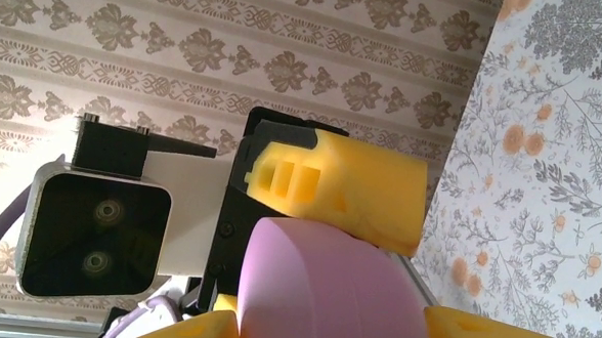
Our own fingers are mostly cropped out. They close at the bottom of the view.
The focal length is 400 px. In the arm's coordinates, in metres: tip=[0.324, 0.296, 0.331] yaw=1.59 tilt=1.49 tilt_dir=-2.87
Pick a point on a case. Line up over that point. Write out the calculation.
Case: pixel (333, 318)
Spot straight below the gripper: (330, 326)
Gap right in the image ≈ 0.022 m
Gap up in the image ≈ -0.011 m
Image right, in the arm's axes = (cos(yaw), sin(yaw)) = (cos(1.59), sin(1.59)) = (-0.019, 1.000)
Image up, in the arm's axes = (-sin(yaw), cos(yaw)) = (-1.000, -0.019)
Move = gap right × image right + gap up × image up = 0.022 × (-0.019, 1.000) + (-0.011) × (-1.000, -0.019) = (0.011, 0.022) m
Goal = tip + move = (0.324, 0.296) + (0.011, 0.022) = (0.335, 0.318) m
Distance to move = √(0.011² + 0.022²) = 0.025 m
Lined up before the move (within 0.02 m)? 0.025 ≥ 0.02, so no
